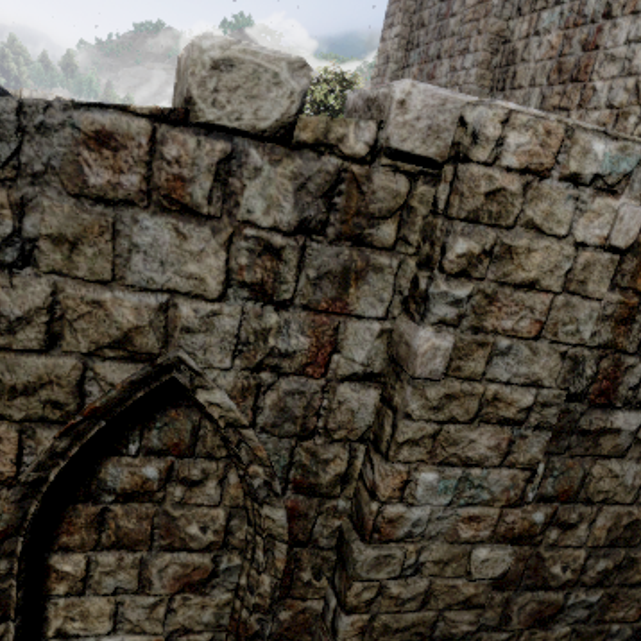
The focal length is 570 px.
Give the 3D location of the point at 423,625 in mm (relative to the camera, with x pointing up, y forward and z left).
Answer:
(-2486, 4529, -830)

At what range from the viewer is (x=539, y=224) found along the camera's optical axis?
3756 millimetres

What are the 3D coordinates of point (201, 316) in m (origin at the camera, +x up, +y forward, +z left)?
(0.02, 3.59, 0.76)

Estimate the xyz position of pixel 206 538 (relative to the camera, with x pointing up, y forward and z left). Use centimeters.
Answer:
(-174, 438, 91)

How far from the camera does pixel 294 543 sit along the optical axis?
4327mm

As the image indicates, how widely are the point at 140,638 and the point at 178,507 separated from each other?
1293 millimetres

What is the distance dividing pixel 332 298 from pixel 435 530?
6.40 ft

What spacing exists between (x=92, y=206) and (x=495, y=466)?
10.7ft

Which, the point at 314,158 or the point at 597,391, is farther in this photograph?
the point at 597,391

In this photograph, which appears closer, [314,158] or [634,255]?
[314,158]

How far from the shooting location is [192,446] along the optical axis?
4119 mm

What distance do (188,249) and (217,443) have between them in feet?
5.01

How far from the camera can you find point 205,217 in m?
3.42

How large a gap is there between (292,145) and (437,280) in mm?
1205

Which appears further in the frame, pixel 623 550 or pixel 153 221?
pixel 623 550

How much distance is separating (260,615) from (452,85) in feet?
42.5

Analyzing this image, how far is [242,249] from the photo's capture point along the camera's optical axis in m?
3.55

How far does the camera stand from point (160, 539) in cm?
426

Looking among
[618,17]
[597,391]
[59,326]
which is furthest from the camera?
[618,17]

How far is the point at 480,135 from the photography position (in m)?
3.49

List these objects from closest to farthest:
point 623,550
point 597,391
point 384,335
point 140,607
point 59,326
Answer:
point 59,326
point 384,335
point 140,607
point 597,391
point 623,550

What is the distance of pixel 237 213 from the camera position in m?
3.48

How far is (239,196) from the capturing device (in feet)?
11.3
